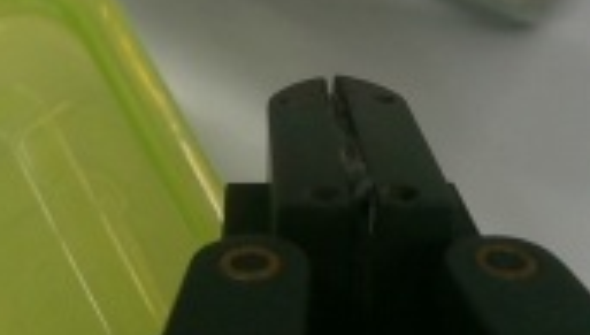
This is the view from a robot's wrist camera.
| distance camera to the point at [219, 316] | 6.5 cm |
| the point at [298, 63] depth (from camera) | 15.8 cm |
| the point at [508, 160] distance from lens | 15.1 cm |
| point-to-point distance the point at [250, 177]–the point at [508, 160] | 5.2 cm |
| the point at [146, 22] depth value | 16.2 cm |
